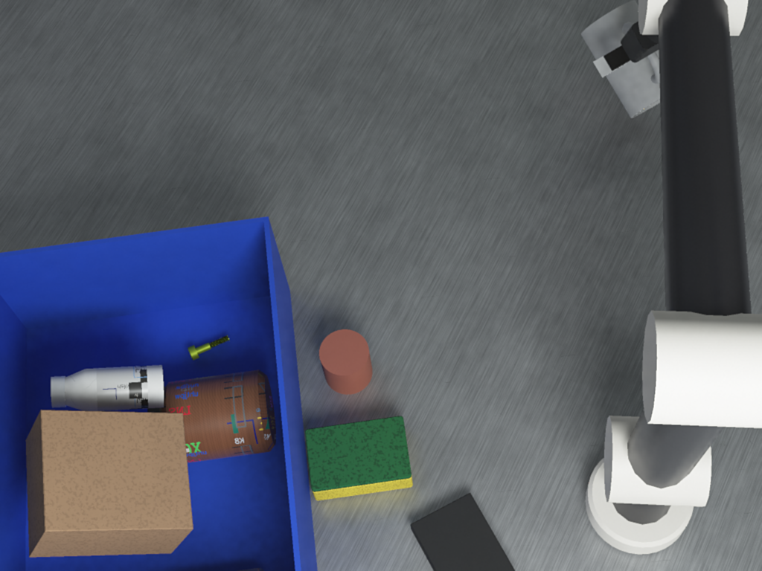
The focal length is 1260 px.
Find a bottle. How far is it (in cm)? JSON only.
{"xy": [110, 389], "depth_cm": 121.8}
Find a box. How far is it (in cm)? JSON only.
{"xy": [107, 483], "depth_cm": 113.3}
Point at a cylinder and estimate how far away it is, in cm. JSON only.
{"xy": [346, 361], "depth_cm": 129.9}
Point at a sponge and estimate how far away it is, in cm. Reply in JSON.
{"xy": [358, 458], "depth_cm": 127.0}
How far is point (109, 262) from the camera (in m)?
1.281
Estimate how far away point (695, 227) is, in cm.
92.3
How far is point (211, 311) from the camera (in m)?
1.391
